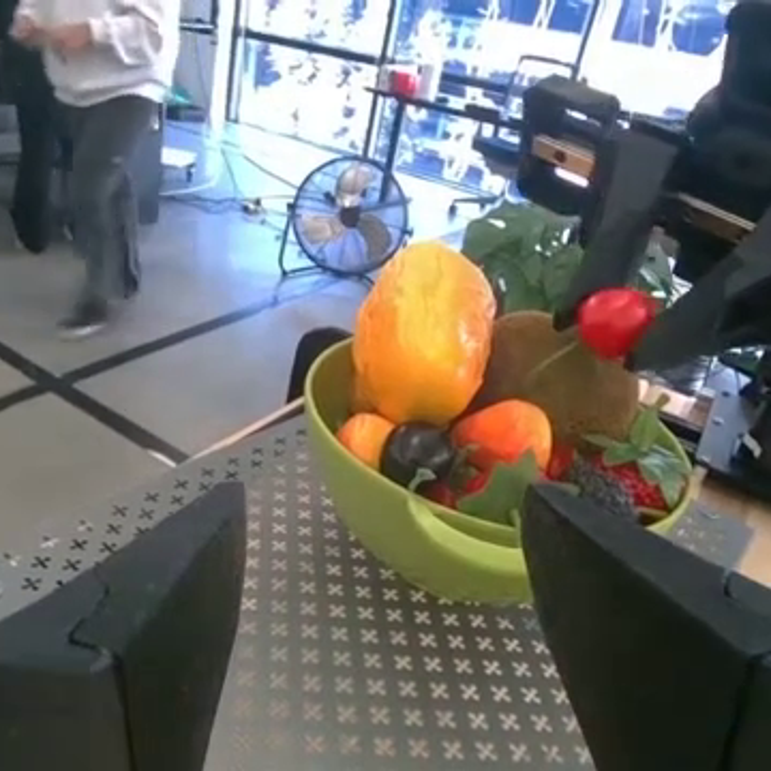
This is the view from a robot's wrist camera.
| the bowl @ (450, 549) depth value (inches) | 8 |
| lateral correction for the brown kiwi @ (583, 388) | right |
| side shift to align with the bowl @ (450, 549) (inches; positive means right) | 1 |
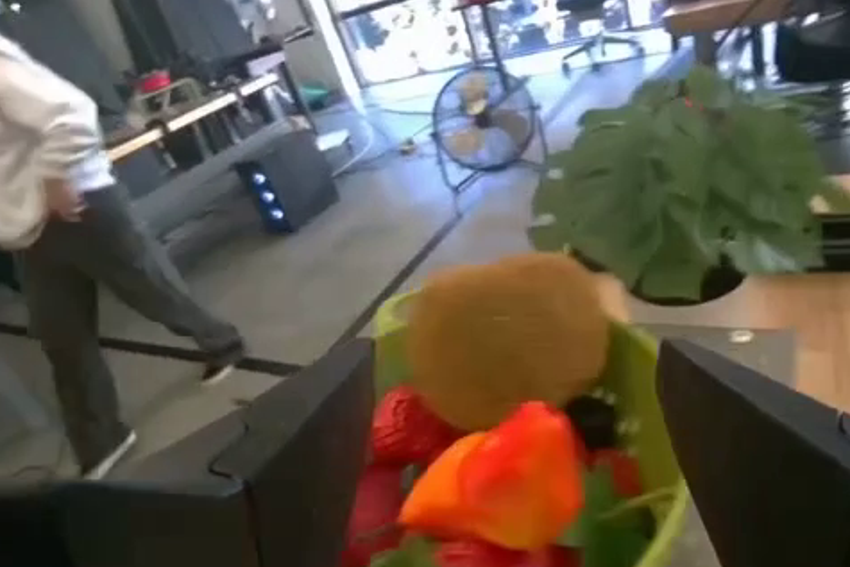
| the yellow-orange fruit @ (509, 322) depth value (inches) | 7 |
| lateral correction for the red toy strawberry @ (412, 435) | left |
